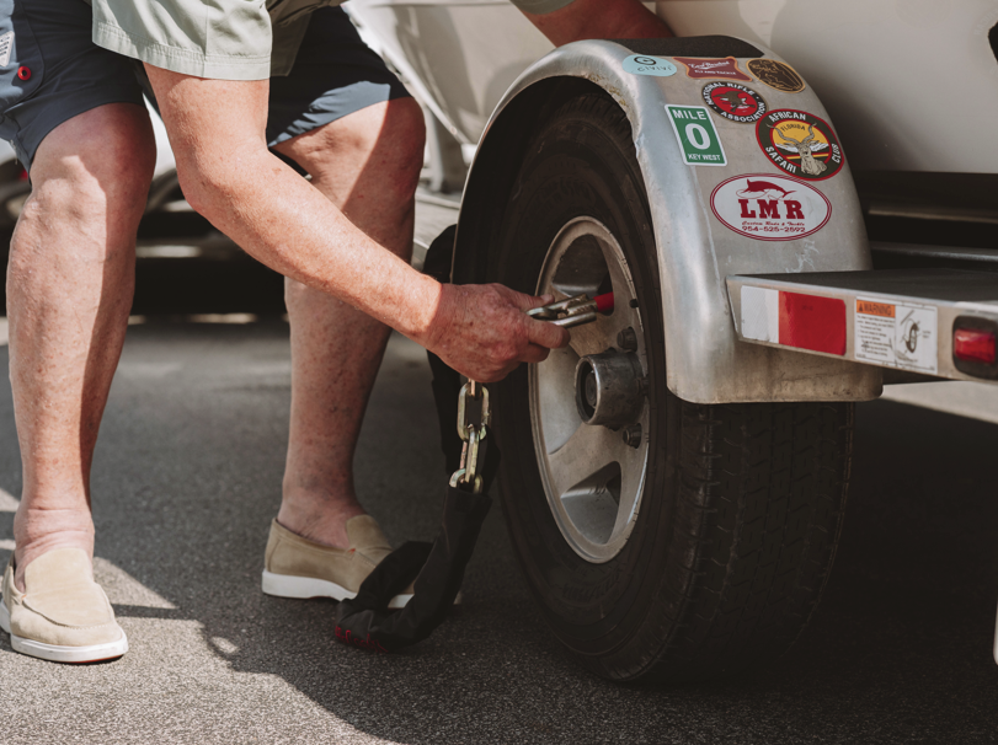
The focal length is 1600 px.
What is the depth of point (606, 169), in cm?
198.0
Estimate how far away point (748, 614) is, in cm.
190.4
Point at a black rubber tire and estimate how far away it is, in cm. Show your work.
Pixel: (699, 476)
Edges: (551, 112), (734, 668)
Span in pixels = sqrt((734 - 551)^2 + (668 - 112)^2) = 585 px
Actual span: about 70.0 cm
Distance = focal length * actual span / span in pixels = 1600 * 70.0 / 585 = 191.5 cm
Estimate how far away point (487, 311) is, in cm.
204.7
